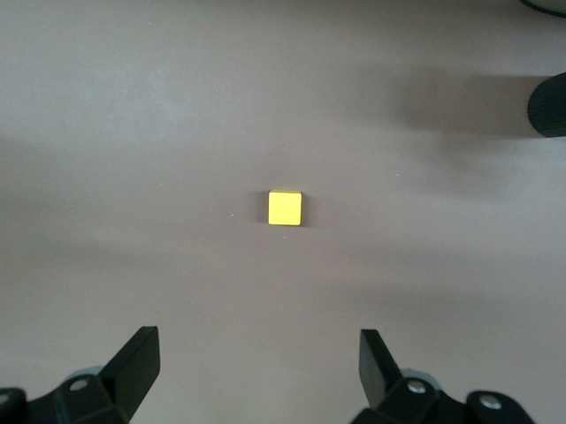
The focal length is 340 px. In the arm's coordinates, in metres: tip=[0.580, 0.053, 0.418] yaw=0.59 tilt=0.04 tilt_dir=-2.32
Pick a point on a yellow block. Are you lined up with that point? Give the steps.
Yellow block: pixel (284, 202)
Spot straight below the gripper: (284, 221)
Error right in the image ≈ 0.000 m
Error up in the image ≈ 0.029 m
Image right, in the arm's axes = (cos(yaw), sin(yaw)) = (cos(0.59), sin(0.59)) = (0.831, 0.556)
Image up, in the arm's axes = (-sin(yaw), cos(yaw)) = (-0.556, 0.831)
Move = error right · image right + error up · image up = 0.000 · (0.831, 0.556) + 0.029 · (-0.556, 0.831) = (-0.016, 0.024) m
Target = tip + move = (0.580, 0.053) + (-0.016, 0.024) = (0.564, 0.077) m
Length of the move = √((-0.016)² + 0.024²) = 0.029 m
Lined up (within 0.02 m)? 0.029 ≥ 0.02, so no
